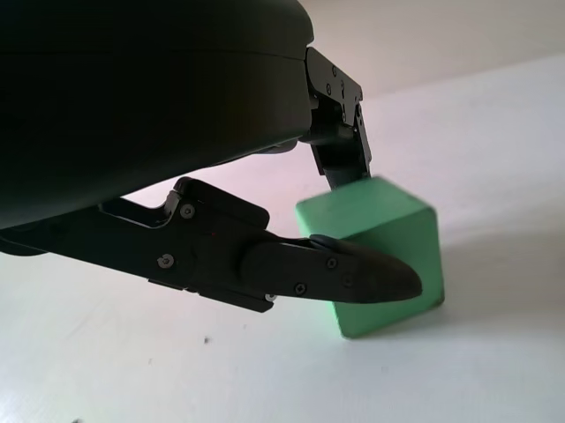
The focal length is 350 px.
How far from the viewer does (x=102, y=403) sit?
0.17m

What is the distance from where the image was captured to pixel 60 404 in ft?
0.56

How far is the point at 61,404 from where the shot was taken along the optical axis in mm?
172

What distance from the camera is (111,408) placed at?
16.0cm

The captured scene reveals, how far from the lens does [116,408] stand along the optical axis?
6.27 inches
